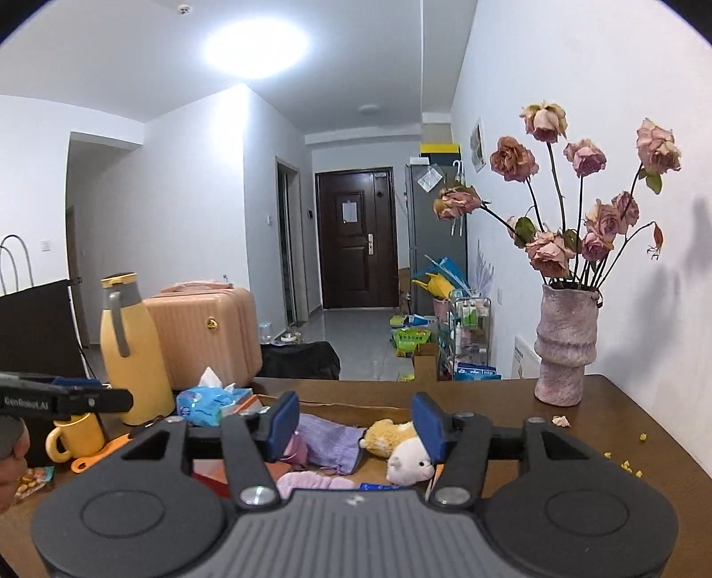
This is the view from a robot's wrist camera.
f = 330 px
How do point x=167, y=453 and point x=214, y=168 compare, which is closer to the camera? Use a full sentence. Of point x=167, y=453 and point x=214, y=168, the one in front from the camera's view is point x=167, y=453.
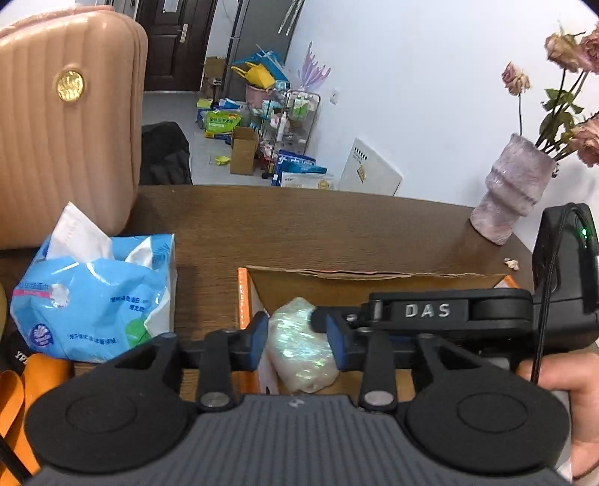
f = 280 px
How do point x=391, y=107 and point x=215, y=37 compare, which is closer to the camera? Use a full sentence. Of point x=391, y=107 and point x=215, y=37, the one in front from the camera's view is point x=391, y=107.
